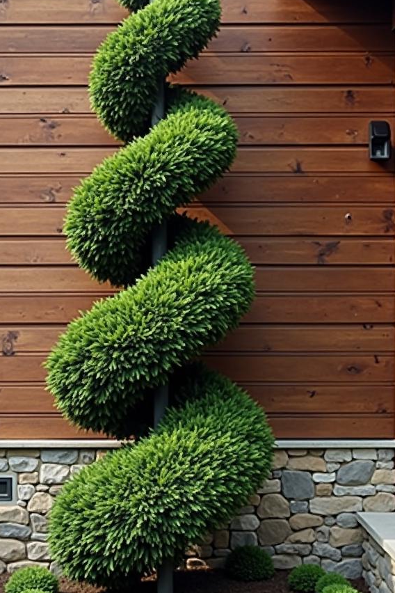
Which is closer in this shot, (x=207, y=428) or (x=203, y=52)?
(x=207, y=428)

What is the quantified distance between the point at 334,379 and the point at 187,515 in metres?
1.25

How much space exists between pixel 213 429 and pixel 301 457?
32.9 inches

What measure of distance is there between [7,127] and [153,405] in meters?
1.69

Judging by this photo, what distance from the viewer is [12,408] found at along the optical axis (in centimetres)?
448

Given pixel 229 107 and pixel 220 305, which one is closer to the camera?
pixel 220 305

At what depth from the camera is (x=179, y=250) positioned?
407 cm

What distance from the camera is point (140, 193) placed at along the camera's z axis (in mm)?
3911

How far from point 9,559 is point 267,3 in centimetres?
326

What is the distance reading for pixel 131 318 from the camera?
3.85 meters

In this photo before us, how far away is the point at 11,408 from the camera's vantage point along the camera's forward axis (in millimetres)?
4475

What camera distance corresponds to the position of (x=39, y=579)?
3.97 metres

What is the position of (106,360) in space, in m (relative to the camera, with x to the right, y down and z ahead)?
(-0.41, 0.29, 3.83)

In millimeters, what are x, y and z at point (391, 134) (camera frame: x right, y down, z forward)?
(1018, -851, 4534)

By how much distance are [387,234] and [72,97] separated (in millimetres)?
1829

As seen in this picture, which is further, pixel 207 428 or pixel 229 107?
pixel 229 107

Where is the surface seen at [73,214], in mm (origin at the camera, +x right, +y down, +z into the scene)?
(-589, -388, 4020)

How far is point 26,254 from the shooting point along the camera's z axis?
4513 millimetres

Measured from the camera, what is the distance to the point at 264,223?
14.9ft

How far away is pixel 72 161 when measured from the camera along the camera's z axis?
4.53 m

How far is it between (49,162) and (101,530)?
1.96m
